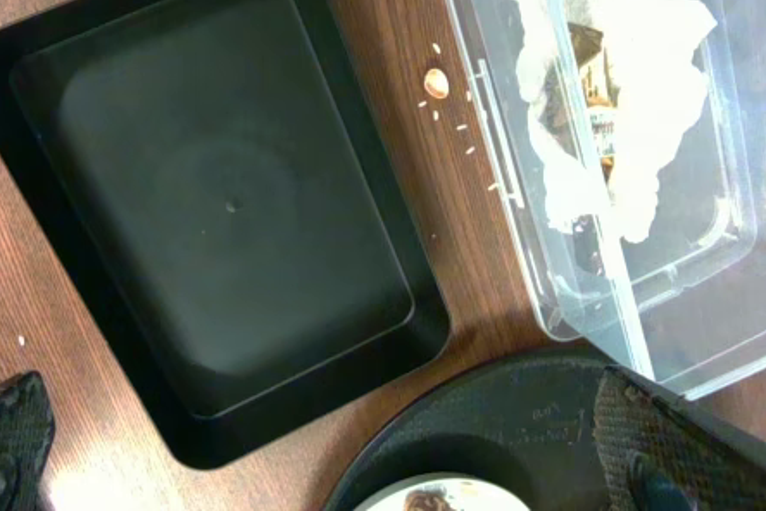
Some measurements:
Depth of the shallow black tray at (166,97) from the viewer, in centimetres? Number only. 32.8
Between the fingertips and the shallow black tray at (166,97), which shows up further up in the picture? the shallow black tray at (166,97)
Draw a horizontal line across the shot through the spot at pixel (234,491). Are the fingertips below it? no
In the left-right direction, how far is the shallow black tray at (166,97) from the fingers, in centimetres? left: 9.5
